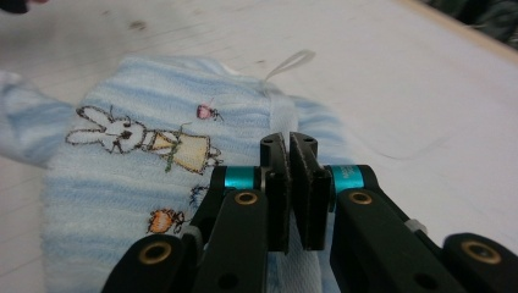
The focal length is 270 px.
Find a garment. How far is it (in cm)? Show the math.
Pixel: (177, 117)
Opposite edges: (45, 184), (299, 97)
Apparent size = √((299 − 45)² + (184 − 97)²) = 268 px
Real size ≈ 19.5 cm
Depth = focal length × real size ÷ apparent size = 270 × 19.5 ÷ 268 = 19.6 cm
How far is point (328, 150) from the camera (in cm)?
20.0
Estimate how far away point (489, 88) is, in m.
0.26
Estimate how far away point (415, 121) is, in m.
0.23
